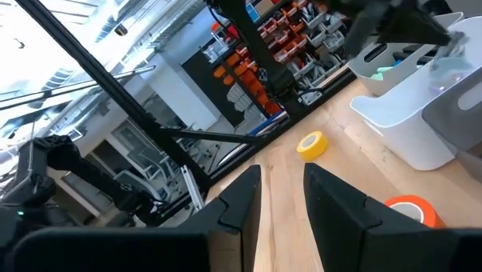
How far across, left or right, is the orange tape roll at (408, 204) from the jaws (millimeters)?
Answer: Around 143 mm to the right.
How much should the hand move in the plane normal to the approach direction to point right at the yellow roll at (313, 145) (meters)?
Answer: The sideways and vertical offset from the gripper's axis to the yellow roll at (313, 145) is 0.099 m to the right and 0.148 m down.
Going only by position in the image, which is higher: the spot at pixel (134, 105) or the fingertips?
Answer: The spot at pixel (134, 105) is higher in the image.
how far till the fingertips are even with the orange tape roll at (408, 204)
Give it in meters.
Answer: The orange tape roll at (408, 204) is 0.119 m ahead.
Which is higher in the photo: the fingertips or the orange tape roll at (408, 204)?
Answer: In the photo, the fingertips appear higher than the orange tape roll at (408, 204).
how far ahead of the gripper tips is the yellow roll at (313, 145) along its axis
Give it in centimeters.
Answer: 36.1 cm from the fingertips.
